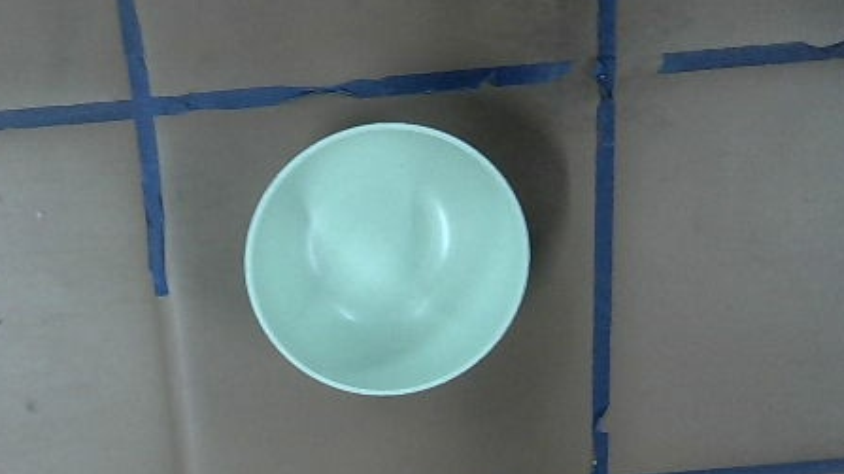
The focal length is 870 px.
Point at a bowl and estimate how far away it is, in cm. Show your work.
Location: (388, 240)
Endpoints: (244, 258), (527, 258)
Size in pixels = 527 - 244 = 283 px
True size ≈ 13.8 cm
Depth = focal length × true size / size in pixels = 870 × 13.8 / 283 = 42.4 cm
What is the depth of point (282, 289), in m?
0.451
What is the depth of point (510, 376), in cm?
47.1
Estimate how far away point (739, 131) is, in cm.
42.9
